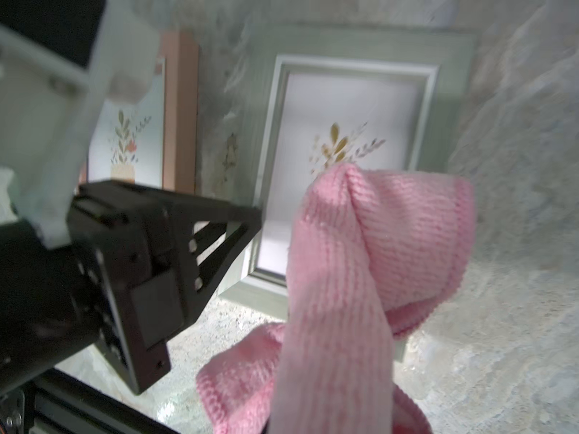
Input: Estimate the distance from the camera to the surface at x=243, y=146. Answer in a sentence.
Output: The distance between the lens and the surface at x=243, y=146 is 194 mm.
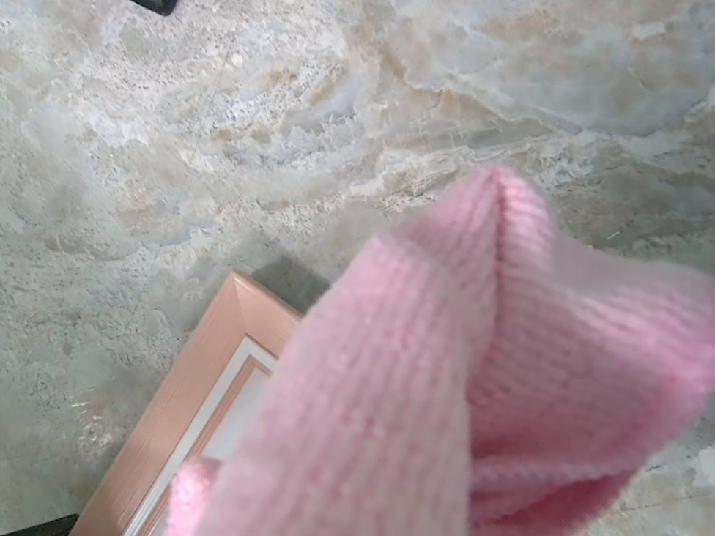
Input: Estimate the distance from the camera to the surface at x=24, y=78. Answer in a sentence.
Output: The distance between the lens and the surface at x=24, y=78 is 213 mm.
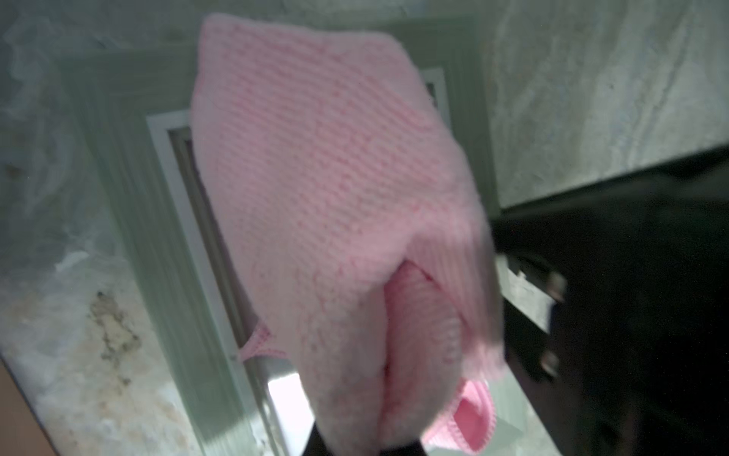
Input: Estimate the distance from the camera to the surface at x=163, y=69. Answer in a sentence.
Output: The distance between the lens and the surface at x=163, y=69 is 95 mm.
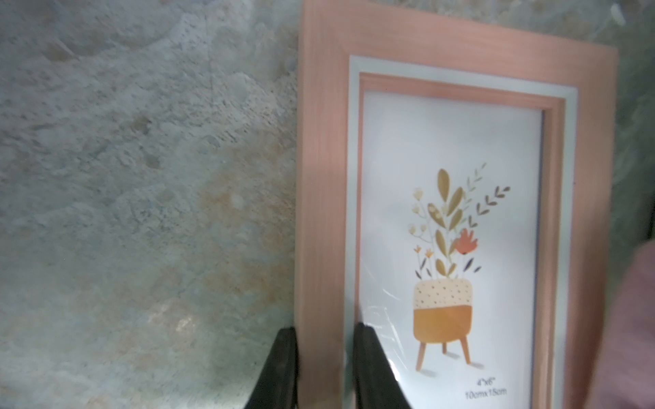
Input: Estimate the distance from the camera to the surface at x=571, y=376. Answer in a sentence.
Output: The distance between the lens and the surface at x=571, y=376 is 109 mm.
